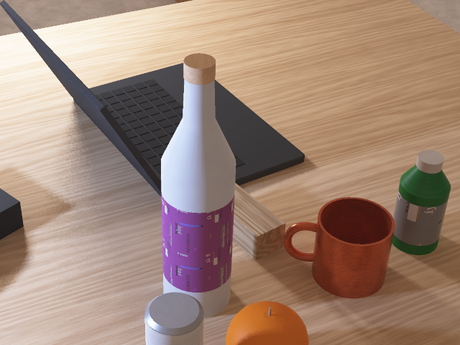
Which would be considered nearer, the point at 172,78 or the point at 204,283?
the point at 204,283

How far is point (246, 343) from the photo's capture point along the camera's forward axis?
0.821 m

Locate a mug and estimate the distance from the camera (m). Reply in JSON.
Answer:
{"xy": [344, 259], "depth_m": 0.934}

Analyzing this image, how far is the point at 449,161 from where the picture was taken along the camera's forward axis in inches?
47.02

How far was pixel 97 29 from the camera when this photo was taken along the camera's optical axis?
148.8 cm

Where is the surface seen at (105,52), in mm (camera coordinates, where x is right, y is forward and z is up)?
(-210, 1423, 203)

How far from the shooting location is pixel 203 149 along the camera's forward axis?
816 millimetres

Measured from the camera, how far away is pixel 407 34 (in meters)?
1.511

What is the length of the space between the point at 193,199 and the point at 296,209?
28.9cm

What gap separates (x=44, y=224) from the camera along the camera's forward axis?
41.51 inches

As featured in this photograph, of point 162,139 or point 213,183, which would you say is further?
point 162,139

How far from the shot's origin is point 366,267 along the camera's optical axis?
0.940m

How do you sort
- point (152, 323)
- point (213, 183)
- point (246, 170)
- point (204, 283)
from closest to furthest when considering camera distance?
point (152, 323) → point (213, 183) → point (204, 283) → point (246, 170)

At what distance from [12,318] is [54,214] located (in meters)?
0.181

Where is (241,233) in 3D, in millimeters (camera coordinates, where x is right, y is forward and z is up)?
(14, 1016, -73)

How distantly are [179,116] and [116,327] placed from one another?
412 millimetres

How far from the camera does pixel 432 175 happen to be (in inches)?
38.49

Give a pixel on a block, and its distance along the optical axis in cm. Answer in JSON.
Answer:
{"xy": [256, 226], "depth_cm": 100.6}

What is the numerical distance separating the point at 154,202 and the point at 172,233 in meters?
0.229
